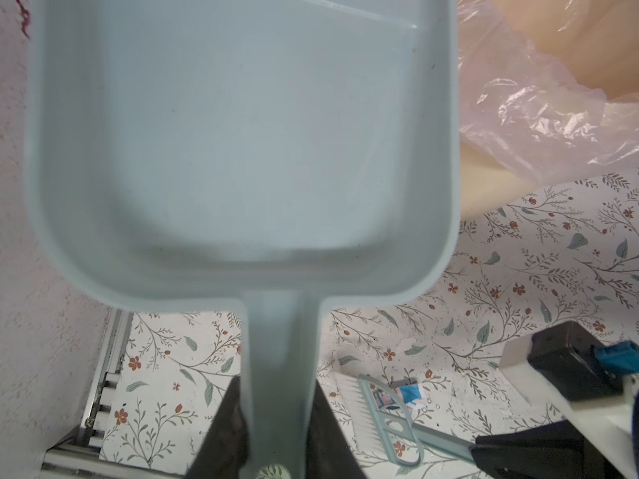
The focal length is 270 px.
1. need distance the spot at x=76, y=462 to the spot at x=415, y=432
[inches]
17.6 inches.
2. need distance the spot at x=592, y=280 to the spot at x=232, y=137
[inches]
22.3 inches.
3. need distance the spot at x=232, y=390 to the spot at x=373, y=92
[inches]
4.3 inches.
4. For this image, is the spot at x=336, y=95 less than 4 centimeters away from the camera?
No.
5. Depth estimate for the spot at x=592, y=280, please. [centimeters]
46.5 centimeters.
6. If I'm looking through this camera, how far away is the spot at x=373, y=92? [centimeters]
10.6 centimeters.
